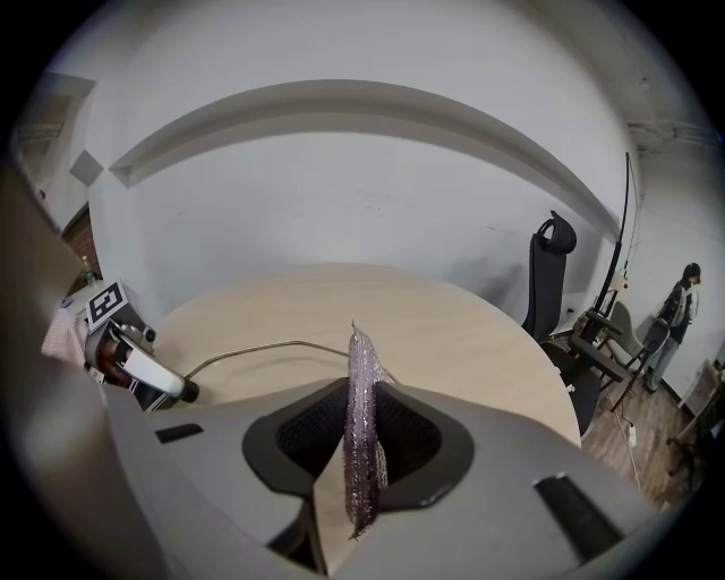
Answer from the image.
| relative depth the spot at pixel (378,246) wrt the spot at pixel (252,288) | 0.351 m |
| lens-to-spot at pixel (246,194) distance | 0.620 m |
| depth separation the spot at pixel (341,394) to the spot at pixel (476,335) | 0.256 m |
